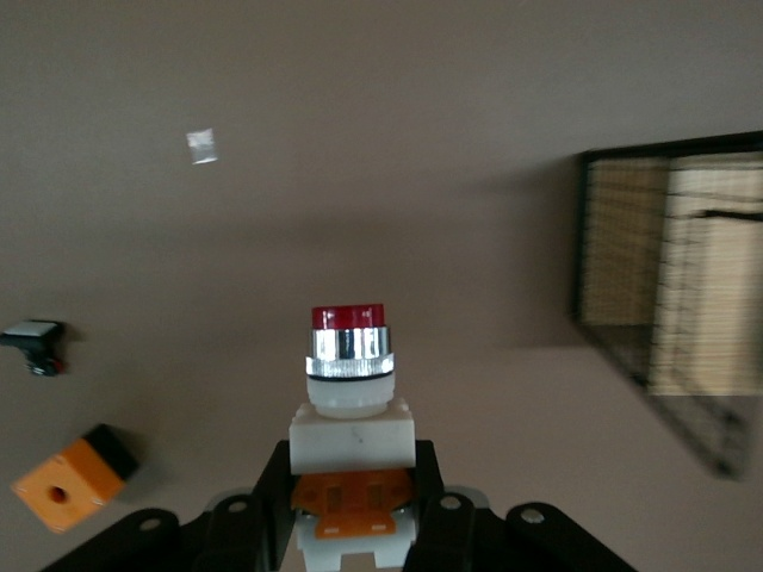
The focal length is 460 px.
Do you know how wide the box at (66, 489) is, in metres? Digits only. 0.073
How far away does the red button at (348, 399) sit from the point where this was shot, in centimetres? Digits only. 14.5
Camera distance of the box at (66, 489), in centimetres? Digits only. 48.4
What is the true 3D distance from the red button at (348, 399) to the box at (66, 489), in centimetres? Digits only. 50.1
